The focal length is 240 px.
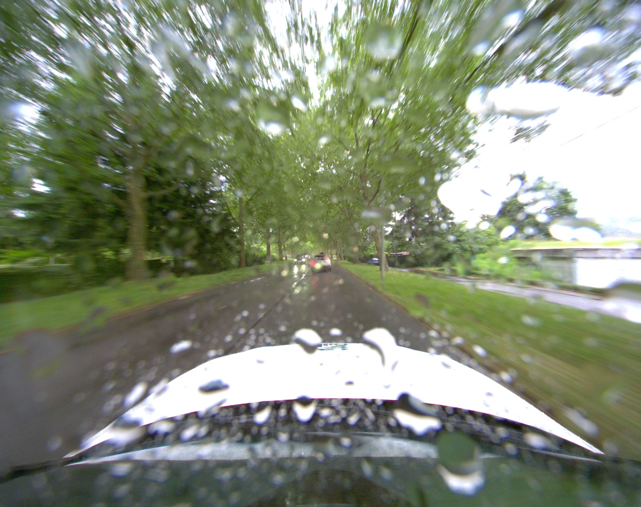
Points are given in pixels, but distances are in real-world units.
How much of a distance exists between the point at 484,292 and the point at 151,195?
16.4 meters

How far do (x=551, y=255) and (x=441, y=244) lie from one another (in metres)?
11.9

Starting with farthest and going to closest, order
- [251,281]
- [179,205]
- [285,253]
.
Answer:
1. [285,253]
2. [179,205]
3. [251,281]

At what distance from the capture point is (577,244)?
18467 mm

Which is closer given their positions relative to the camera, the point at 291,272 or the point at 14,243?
the point at 291,272

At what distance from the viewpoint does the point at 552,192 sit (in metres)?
33.5

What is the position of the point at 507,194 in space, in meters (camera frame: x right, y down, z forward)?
(30.30, -9.40, 39.82)

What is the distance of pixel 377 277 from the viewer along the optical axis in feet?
43.6

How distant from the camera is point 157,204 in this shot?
2077 cm

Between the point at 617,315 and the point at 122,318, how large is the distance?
1318 centimetres

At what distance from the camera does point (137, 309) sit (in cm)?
696

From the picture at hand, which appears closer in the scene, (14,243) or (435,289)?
(435,289)

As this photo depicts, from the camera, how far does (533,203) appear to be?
35.4 m

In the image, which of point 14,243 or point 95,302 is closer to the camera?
point 95,302

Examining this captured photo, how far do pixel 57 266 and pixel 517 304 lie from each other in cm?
2066

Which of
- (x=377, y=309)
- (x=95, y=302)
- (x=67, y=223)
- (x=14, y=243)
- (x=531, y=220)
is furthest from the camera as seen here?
(x=531, y=220)

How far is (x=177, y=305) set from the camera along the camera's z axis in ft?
24.8

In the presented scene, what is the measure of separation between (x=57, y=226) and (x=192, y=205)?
10583mm

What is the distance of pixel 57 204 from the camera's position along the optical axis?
15518mm

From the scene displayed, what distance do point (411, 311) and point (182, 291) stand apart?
28.0ft

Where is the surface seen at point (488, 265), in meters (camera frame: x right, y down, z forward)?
(13.08, 1.07, 19.17)

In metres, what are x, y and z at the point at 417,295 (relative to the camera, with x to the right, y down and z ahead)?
(2.91, 1.37, 7.58)

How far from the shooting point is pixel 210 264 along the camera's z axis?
3213 centimetres
